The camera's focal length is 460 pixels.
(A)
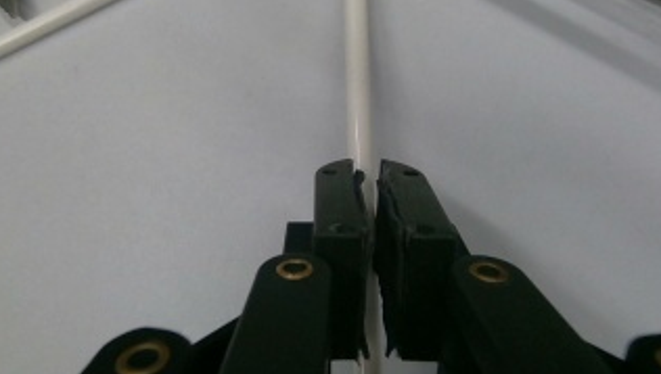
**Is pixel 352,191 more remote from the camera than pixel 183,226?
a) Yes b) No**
b

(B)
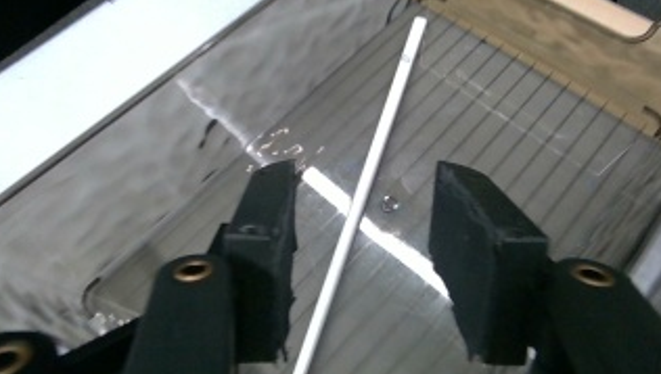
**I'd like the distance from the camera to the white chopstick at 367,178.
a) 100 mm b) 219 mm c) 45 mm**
b

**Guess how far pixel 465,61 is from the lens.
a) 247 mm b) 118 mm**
a

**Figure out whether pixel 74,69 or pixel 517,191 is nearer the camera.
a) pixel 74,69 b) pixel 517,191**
b

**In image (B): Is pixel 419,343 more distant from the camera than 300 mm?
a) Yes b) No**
b

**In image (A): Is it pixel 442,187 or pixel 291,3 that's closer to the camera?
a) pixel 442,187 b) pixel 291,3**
a

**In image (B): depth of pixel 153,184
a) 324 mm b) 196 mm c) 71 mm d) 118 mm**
b

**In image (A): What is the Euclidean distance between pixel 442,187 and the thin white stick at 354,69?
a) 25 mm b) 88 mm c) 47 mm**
c

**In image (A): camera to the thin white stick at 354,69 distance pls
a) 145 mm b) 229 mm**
a

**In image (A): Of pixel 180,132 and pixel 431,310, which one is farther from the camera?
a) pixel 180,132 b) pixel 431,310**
a

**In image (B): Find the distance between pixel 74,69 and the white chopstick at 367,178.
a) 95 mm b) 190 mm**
b

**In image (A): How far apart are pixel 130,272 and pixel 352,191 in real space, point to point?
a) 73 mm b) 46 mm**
a

